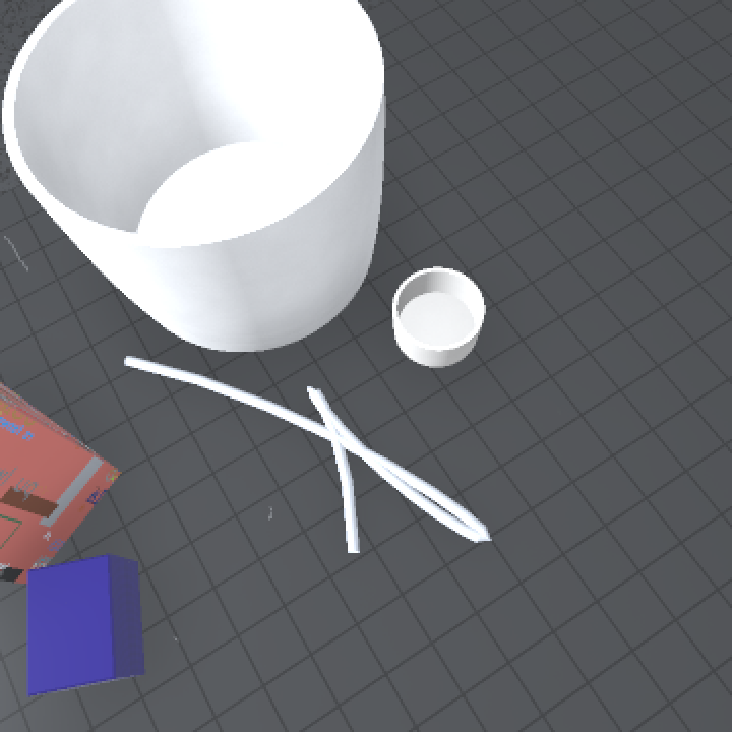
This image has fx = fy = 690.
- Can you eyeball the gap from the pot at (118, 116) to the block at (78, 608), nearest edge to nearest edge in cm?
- 10 cm
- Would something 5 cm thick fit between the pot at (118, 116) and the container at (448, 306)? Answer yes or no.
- no
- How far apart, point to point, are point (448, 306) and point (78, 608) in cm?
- 22 cm
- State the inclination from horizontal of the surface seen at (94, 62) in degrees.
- 89°
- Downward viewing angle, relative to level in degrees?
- 68°
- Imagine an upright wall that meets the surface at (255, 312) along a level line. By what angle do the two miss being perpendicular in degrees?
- 86°
